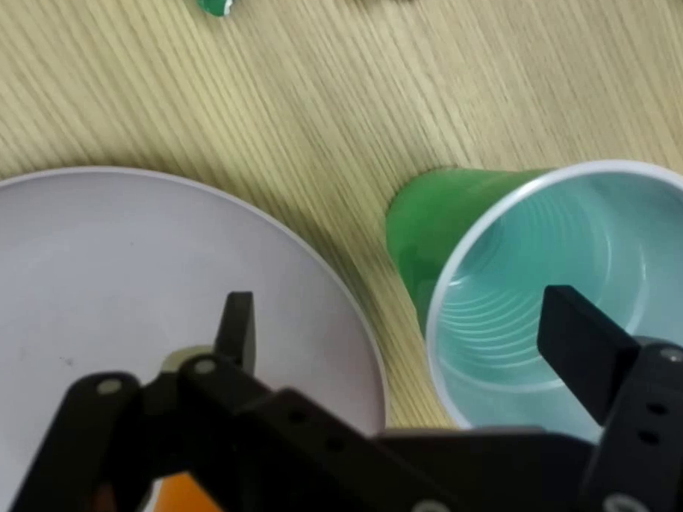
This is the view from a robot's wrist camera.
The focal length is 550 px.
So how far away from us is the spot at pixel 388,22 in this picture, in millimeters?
236 mm
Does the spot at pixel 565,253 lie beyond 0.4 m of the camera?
No
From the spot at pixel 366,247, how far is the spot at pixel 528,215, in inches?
2.8 in
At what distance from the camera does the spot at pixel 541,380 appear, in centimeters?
19.9 cm
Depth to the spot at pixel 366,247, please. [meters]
0.264 m
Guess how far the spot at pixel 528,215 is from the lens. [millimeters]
236 mm
